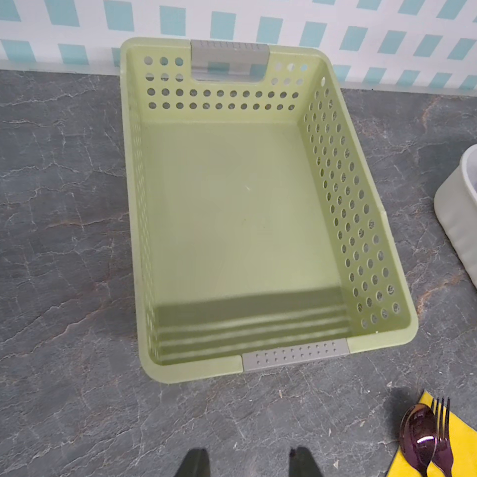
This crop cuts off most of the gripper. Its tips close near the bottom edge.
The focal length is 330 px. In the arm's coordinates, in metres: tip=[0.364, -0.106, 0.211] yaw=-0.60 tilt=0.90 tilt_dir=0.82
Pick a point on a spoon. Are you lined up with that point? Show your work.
Spoon: at (418, 428)
Going straight down, the gripper lands at: (199, 449)
Offset right in the picture: about 0.190 m
Offset up in the picture: about 0.014 m
Picture right, in the arm's axes = (cos(yaw), sin(yaw)) = (cos(-0.60), sin(-0.60)) = (0.825, -0.565)
Picture up, in the arm's axes = (-sin(yaw), cos(yaw)) = (0.565, 0.825)
Move = offset right * picture right + offset up * picture up = 0.190 * (0.825, -0.565) + 0.014 * (0.565, 0.825) = (0.165, -0.096) m
New position = tip + move = (0.364, -0.106) + (0.165, -0.096) = (0.529, -0.202) m
Length of the move = sqrt(0.165^2 + (-0.096)^2) = 0.191 m
Lined up (within 0.02 m)? 0.191 >= 0.02, so no
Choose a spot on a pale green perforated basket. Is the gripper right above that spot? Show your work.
Pale green perforated basket: at (269, 274)
Going straight down, the gripper lands at: (199, 449)
Offset right in the picture: about 0.063 m
Offset up in the picture: about 0.150 m
Picture right, in the arm's axes = (cos(yaw), sin(yaw)) = (cos(-0.60), sin(-0.60)) = (0.825, -0.565)
Picture up, in the arm's axes = (-sin(yaw), cos(yaw)) = (0.565, 0.825)
Move = offset right * picture right + offset up * picture up = 0.063 * (0.825, -0.565) + 0.150 * (0.565, 0.825) = (0.137, 0.088) m
New position = tip + move = (0.364, -0.106) + (0.137, 0.088) = (0.501, -0.018) m
Length of the move = sqrt(0.137^2 + 0.088^2) = 0.163 m
Lined up (within 0.02 m)? 0.163 >= 0.02, so no
